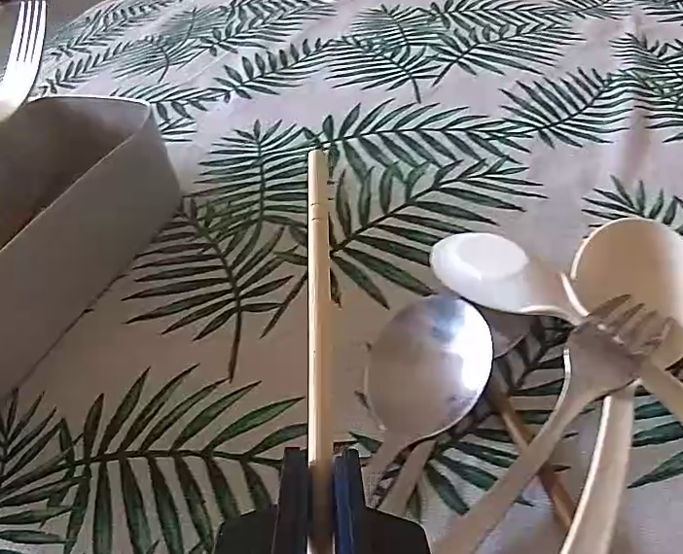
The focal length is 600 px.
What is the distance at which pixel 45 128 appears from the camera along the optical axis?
31.6 cm

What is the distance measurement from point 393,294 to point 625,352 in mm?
92

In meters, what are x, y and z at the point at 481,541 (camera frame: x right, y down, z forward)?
(0.041, 0.076, 0.158)

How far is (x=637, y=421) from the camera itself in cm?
17.9

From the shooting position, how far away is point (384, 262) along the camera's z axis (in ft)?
0.814

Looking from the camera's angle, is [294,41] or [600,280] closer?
[600,280]

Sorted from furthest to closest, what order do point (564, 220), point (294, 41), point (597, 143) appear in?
point (294, 41)
point (597, 143)
point (564, 220)

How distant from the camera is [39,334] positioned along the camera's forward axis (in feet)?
0.753

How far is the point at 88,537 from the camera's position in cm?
17.2

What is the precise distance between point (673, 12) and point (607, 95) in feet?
0.657

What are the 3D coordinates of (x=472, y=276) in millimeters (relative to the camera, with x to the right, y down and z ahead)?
(47, 0, 212)

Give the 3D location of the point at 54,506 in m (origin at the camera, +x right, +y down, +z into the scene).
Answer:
(-0.101, 0.080, 0.182)

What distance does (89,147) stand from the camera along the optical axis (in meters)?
0.320

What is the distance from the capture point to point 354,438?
0.190m

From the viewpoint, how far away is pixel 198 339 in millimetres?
230

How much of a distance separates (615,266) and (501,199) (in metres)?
0.077

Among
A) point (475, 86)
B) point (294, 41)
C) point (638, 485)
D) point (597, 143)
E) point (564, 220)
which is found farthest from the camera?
point (294, 41)

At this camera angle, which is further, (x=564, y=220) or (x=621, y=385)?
(x=564, y=220)

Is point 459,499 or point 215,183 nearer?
point 459,499

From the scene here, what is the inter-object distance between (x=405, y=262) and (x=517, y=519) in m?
0.117

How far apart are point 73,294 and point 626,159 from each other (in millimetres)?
273

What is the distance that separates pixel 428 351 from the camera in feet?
0.657

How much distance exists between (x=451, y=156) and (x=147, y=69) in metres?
0.282
